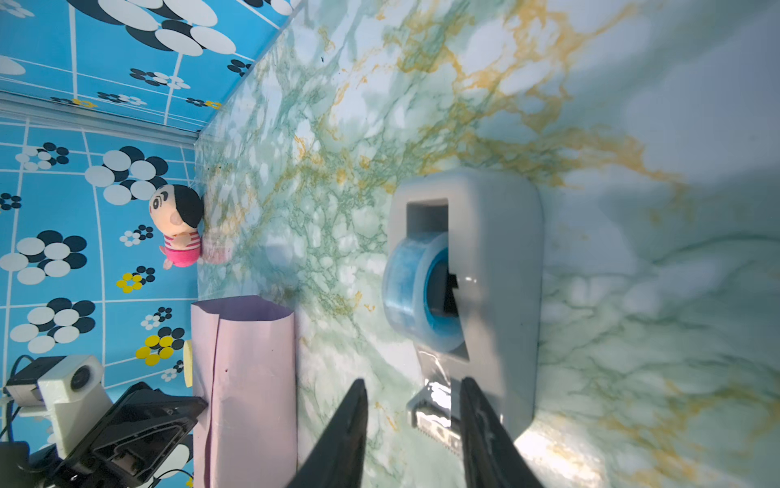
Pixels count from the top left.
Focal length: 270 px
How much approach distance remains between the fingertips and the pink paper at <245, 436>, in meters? 0.096 meters
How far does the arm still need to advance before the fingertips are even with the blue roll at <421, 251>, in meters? 0.029 meters
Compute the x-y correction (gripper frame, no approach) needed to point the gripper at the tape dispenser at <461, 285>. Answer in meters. right 0.020 meters and up 0.028 meters
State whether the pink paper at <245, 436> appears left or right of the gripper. left
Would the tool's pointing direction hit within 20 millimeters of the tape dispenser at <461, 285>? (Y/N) N
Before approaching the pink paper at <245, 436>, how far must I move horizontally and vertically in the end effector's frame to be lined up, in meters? left 0.161 meters and down 0.195 meters
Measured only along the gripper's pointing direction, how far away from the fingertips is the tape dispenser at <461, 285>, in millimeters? 21 millimeters
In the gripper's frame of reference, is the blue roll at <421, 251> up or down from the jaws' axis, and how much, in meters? up 0.037 meters
